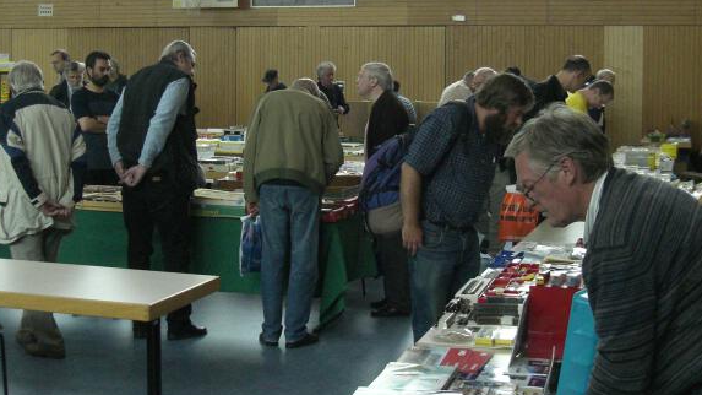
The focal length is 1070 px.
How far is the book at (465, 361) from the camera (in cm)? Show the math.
Opposite edges: (440, 362), (488, 362)
Physical size: about 15.2 cm
Size in the image = 488 - 440 = 48 px
Depth = focal length * physical size / size in the image = 1070 * 15.2 / 48 = 338.8 cm
